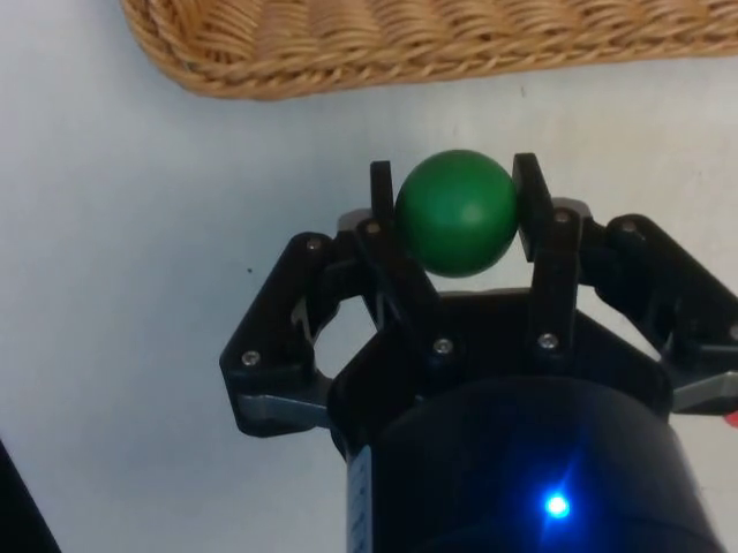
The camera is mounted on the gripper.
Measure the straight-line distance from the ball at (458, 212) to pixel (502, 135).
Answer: The estimated distance from pixel (502, 135) to the ball at (458, 212) is 15.5 centimetres.
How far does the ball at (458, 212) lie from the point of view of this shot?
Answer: The ball at (458, 212) has a depth from the camera of 20.4 centimetres.
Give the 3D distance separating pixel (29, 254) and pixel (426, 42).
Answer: The estimated distance from pixel (426, 42) to pixel (29, 254) is 24.1 centimetres.
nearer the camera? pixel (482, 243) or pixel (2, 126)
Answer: In the comparison between pixel (482, 243) and pixel (2, 126), the closer to the camera is pixel (482, 243).
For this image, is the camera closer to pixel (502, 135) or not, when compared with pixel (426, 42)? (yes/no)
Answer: no
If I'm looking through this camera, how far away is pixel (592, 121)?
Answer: In camera coordinates, pixel (592, 121) has a depth of 34.2 centimetres.
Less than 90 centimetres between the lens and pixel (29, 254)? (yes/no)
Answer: yes
